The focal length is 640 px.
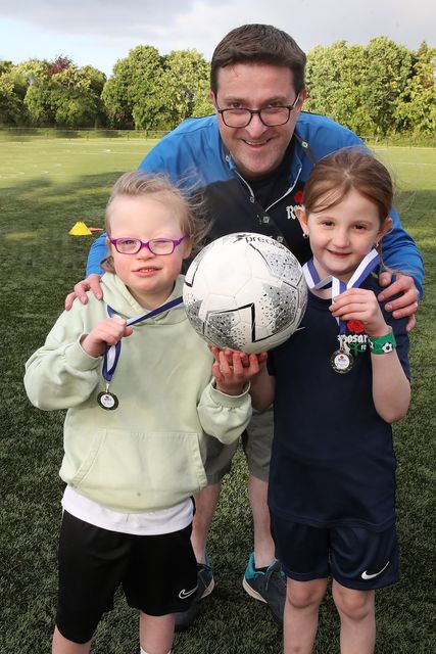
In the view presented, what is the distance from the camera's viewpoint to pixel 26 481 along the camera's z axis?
131 inches

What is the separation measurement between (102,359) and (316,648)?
144 cm

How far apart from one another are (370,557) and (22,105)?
62828 mm

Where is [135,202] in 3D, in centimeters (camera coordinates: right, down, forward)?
(-23, -34, 178)

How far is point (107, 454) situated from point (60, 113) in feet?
196

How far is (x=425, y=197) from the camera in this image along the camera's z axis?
14320 millimetres

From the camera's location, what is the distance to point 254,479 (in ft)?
9.21

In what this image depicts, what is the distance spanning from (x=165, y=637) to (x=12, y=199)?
12.3m

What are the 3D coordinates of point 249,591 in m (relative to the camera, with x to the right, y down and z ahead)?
(0.13, 1.10, 2.69)

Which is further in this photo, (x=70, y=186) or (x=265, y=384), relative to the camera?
(x=70, y=186)

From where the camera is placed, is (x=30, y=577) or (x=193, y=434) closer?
(x=193, y=434)

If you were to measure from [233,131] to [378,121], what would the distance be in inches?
1944

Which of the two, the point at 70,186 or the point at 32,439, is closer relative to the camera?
the point at 32,439

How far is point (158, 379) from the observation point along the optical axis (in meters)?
1.83

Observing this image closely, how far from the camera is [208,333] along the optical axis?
64.4 inches

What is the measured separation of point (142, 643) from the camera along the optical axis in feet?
6.74

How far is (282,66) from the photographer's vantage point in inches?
82.2

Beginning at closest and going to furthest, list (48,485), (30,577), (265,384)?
(265,384) → (30,577) → (48,485)

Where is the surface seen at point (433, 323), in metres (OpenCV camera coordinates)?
(1.95, -0.03, 5.84)

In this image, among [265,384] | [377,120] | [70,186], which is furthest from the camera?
[377,120]

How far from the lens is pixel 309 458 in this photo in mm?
1899

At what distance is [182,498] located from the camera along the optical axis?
1.85 metres

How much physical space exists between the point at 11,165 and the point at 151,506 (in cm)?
2088
